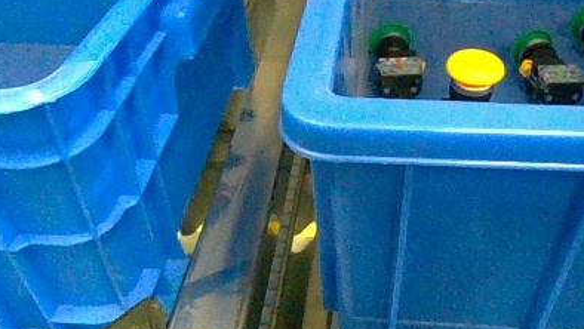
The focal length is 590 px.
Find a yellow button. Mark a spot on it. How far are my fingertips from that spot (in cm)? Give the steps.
Where the fingertips would meet: pixel (400, 313), depth ≈ 10.2 cm
Yellow button: pixel (475, 68), depth ≈ 43.1 cm
Forward = object depth − fingertip depth = 43.1 − 10.2 = 32.9 cm
Right of the fingertips ≈ 8.3 cm
Down from the fingertips ≈ -10.9 cm
Total distance = √(forward² + right² + down²) = √(32.9² + 8.3² + (-10.9)²) = 35.6 cm
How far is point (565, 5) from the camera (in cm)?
62.9
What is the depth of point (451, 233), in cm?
22.6
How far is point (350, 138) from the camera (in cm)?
18.7
